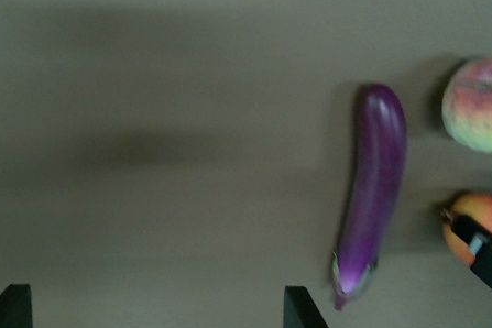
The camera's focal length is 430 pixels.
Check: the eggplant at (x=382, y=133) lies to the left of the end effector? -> No
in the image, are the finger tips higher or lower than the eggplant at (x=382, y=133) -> In the image, the finger tips appear lower than the eggplant at (x=382, y=133).
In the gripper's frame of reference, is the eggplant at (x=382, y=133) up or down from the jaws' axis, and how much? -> It's 4.5 centimetres up in the gripper's frame.
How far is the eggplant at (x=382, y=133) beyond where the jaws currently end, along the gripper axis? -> Looks like 19.6 centimetres.
